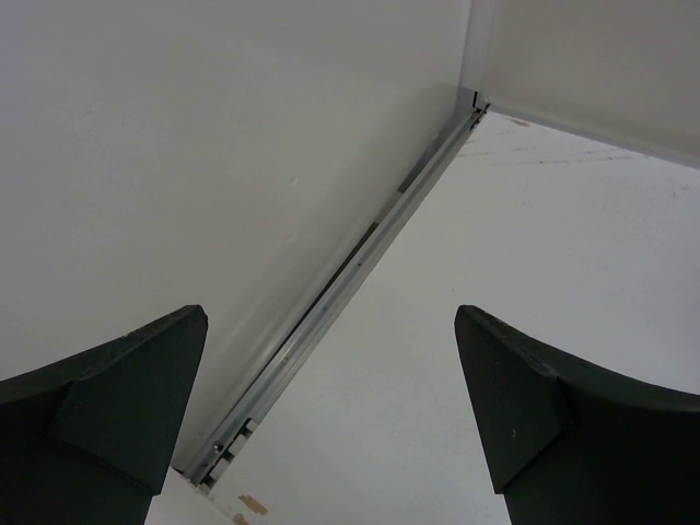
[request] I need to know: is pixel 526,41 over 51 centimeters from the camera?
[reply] yes
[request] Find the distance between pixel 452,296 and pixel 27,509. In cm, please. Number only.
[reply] 49.0
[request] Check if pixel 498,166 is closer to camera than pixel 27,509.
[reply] no
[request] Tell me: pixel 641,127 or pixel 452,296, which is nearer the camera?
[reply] pixel 452,296
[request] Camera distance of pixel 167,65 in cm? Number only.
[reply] 26.4
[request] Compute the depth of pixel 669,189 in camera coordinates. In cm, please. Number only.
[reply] 58.6
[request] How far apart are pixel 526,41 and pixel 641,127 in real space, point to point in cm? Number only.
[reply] 21.7
